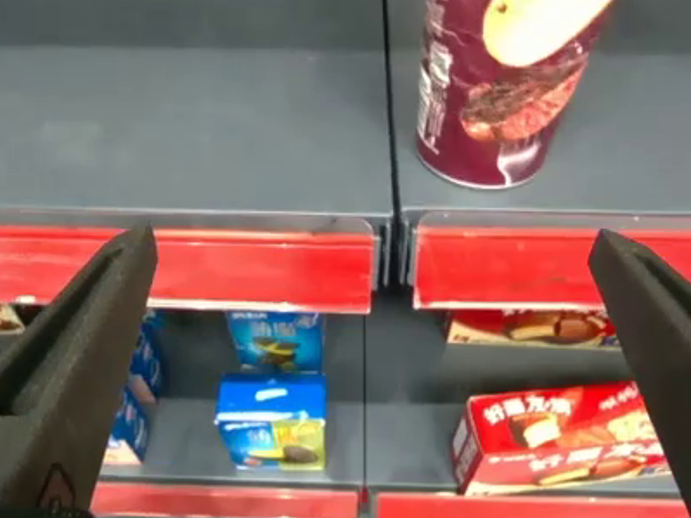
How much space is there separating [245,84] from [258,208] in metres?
0.107

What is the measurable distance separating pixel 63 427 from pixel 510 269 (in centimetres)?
21.4

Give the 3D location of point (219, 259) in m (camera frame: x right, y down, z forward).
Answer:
(-0.060, 0.000, 0.265)

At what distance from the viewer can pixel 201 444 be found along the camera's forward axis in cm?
59.1

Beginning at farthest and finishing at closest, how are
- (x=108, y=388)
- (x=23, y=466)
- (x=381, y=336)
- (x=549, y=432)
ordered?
(x=381, y=336) → (x=549, y=432) → (x=108, y=388) → (x=23, y=466)

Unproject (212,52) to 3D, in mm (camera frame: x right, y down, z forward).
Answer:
(-87, -134, 365)

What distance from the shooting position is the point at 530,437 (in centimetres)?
49.7

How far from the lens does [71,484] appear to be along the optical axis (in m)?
0.081

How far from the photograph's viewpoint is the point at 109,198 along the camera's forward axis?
286 millimetres

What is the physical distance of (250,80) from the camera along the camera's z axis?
0.348 metres

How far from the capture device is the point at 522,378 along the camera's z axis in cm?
64.2

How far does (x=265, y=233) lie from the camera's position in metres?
0.260

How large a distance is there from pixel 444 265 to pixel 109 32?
28.2 centimetres

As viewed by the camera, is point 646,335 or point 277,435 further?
point 277,435

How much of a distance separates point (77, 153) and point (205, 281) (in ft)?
0.364

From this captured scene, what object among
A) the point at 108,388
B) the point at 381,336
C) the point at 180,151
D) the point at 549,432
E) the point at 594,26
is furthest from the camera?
the point at 381,336

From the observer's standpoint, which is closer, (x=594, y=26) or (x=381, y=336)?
(x=594, y=26)

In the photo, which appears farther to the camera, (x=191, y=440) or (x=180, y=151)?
(x=191, y=440)

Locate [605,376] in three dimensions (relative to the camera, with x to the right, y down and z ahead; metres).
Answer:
(0.294, 0.134, 0.640)

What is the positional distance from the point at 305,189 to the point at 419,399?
1.336 ft

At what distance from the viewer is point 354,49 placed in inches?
14.30

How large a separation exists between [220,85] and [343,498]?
43.2 centimetres

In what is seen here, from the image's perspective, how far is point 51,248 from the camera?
0.269 meters
